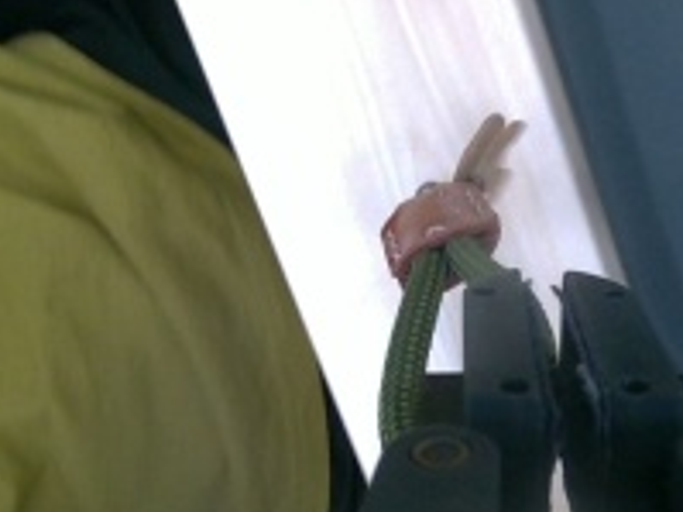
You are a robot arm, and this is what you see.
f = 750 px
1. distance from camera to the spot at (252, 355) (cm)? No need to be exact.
37 cm
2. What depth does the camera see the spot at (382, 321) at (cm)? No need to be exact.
30 cm
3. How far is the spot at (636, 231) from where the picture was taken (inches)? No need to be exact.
10 in
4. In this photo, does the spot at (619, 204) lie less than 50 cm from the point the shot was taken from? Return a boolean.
True
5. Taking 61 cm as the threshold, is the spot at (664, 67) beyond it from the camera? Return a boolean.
False
